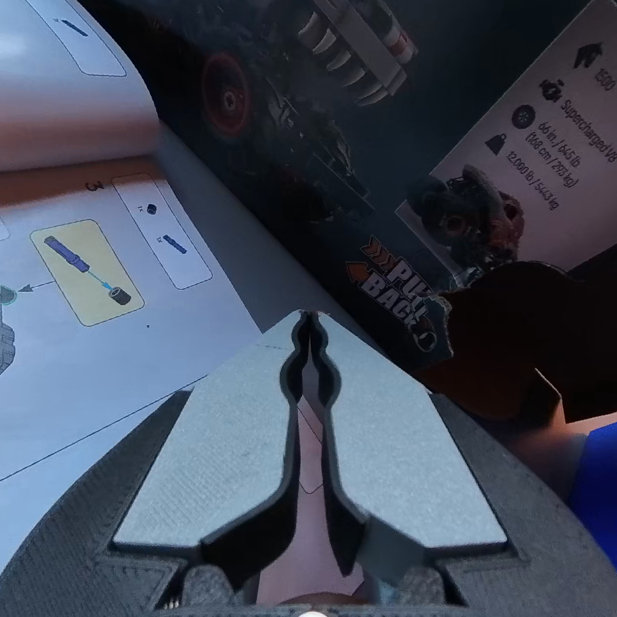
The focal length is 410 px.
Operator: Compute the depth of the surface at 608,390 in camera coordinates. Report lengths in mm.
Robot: around 223 millimeters
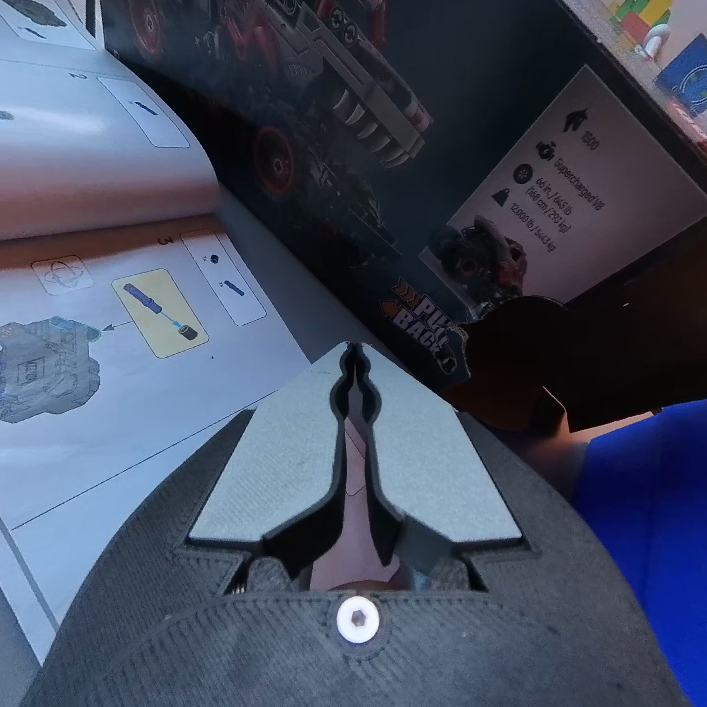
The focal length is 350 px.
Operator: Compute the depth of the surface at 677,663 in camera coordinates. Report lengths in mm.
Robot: around 111 millimeters
